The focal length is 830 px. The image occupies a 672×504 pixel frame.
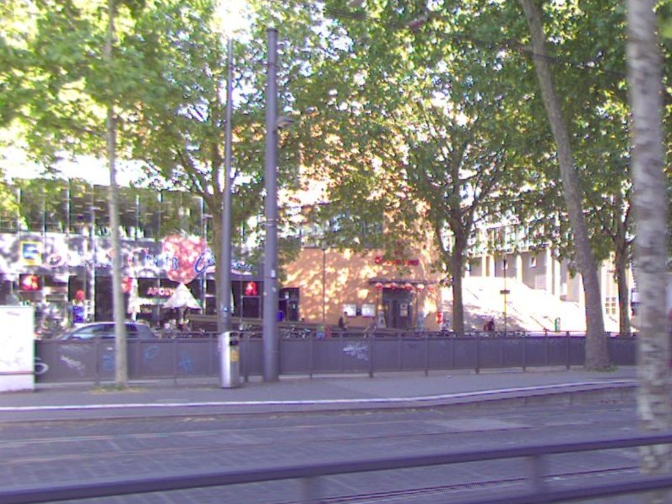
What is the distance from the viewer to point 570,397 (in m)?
14.5

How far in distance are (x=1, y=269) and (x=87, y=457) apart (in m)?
51.6

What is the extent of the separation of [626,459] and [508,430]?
249 cm

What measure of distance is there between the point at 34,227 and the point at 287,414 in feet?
162

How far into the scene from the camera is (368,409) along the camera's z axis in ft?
41.9

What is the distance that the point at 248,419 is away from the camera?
460 inches

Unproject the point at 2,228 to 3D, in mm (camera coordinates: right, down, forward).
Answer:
(-21319, -1354, 56716)

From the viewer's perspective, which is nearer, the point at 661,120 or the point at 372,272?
the point at 661,120

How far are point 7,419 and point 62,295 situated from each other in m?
48.5

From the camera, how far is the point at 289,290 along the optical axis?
2625 inches

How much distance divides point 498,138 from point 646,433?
1613 inches

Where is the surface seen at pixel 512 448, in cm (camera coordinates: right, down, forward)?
(193, 206, 879)

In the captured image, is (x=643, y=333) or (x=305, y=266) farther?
(x=305, y=266)

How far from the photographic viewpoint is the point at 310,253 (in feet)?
203

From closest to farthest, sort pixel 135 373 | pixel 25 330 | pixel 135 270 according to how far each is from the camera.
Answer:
pixel 25 330 < pixel 135 373 < pixel 135 270

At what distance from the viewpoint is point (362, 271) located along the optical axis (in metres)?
60.7

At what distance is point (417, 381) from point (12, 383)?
7.10 metres

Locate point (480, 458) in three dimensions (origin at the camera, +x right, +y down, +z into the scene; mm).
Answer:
(1457, 2000, 8148)

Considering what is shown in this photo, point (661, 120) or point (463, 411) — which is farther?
point (463, 411)

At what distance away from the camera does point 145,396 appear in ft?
44.8

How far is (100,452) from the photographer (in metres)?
8.89

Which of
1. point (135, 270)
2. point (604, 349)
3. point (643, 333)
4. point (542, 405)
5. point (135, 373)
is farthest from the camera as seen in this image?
point (135, 270)

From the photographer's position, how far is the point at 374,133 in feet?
114
